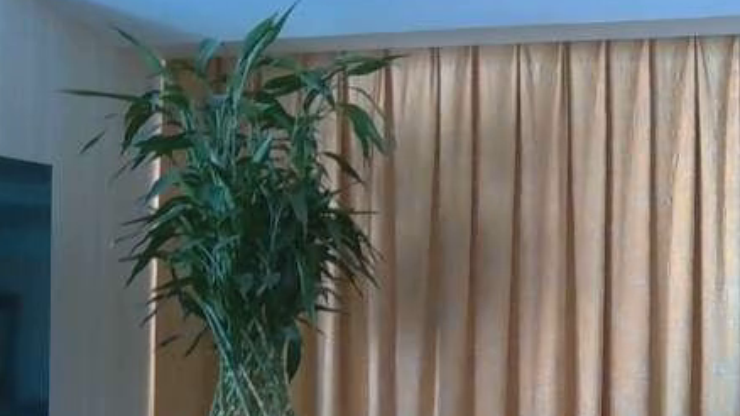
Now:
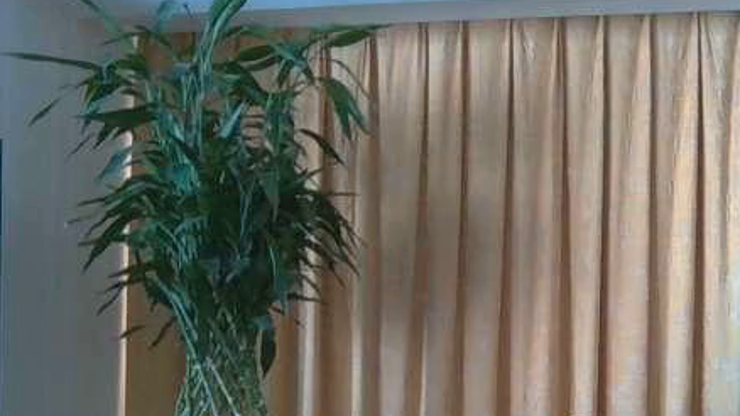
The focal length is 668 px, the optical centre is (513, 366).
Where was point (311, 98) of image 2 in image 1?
[331, 122]
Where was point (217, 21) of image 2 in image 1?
[249, 55]
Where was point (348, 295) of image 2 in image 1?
[366, 305]
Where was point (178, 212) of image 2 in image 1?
[213, 230]
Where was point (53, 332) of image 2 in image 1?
[90, 341]
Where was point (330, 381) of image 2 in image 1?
[348, 386]
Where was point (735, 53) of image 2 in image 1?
[730, 75]
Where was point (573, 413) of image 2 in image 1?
[579, 415]
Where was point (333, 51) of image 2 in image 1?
[352, 79]
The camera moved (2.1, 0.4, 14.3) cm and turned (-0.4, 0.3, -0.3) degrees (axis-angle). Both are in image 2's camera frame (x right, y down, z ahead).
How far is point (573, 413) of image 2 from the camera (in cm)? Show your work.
Match in image 1: (579, 415)
Lens distortion: small
Without the rotation = (579, 415) rotated by (0.4, -0.3, 0.3) degrees = (575, 411)
Parallax in x = 575 - 573 = 2 px, too small to triangulate
Depth ≈ 245.4 cm
